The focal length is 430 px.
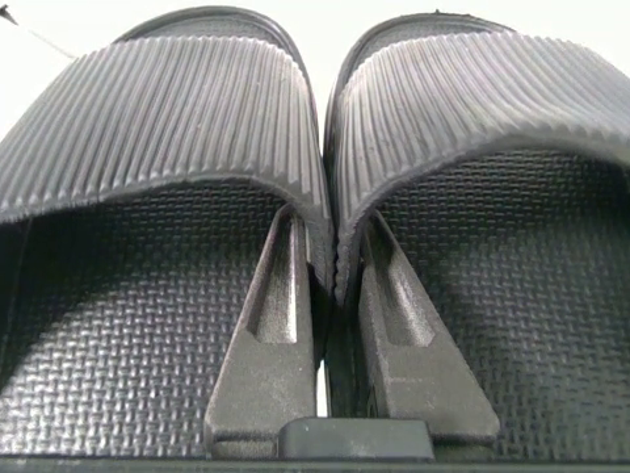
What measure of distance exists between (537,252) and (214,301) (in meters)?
0.081

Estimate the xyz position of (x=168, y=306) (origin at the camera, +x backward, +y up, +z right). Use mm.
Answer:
(-99, -16, -34)

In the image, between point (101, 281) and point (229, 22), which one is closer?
point (101, 281)

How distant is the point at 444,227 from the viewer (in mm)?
114

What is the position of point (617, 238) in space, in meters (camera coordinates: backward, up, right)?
(-0.112, 0.000, 0.076)

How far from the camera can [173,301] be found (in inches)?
3.93

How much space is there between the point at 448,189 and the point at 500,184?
1.5 cm

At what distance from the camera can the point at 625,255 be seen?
0.110m

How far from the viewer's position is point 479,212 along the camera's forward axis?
0.116m

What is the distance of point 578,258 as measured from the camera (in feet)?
0.360

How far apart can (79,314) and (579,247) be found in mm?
122

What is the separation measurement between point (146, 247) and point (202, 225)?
0.015 meters

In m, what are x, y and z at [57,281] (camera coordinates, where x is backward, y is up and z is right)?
(-0.099, -0.011, -0.061)

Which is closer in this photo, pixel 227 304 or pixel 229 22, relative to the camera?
pixel 227 304

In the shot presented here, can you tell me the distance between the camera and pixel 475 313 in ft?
0.337

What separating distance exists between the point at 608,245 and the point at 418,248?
0.048 metres

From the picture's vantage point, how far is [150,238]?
10.8cm

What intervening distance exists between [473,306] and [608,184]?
0.174ft

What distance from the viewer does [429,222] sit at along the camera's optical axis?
0.114 metres

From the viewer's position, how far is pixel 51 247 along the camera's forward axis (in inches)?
4.04
